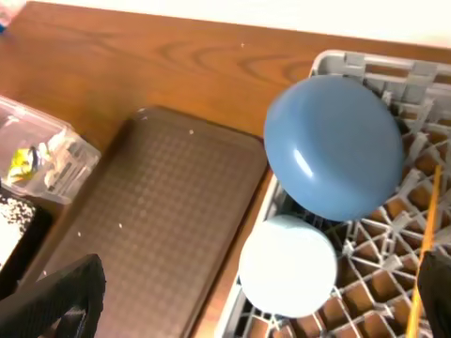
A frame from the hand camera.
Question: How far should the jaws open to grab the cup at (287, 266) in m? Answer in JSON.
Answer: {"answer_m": 0.113}

